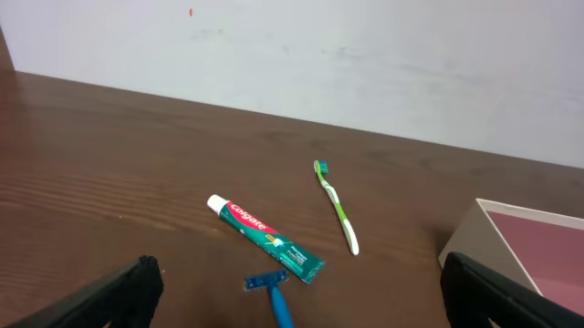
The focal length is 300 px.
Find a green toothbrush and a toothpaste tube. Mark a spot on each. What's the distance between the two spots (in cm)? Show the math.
Green toothbrush: pixel (321, 169), depth ≈ 44.8 cm
Toothpaste tube: pixel (303, 263), depth ≈ 29.2 cm
Gap across the image ≈ 9.5 cm
Depth gap = 44.8 - 29.2 = 15.6 cm
Total distance = sqrt(gap across the image^2 + depth gap^2) = sqrt(9.5^2 + 15.6^2) = 18.3 cm
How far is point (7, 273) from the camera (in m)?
0.246
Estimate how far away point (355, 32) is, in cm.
52.2
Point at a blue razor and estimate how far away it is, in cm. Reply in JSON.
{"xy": [266, 281], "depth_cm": 27.9}
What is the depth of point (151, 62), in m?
0.569
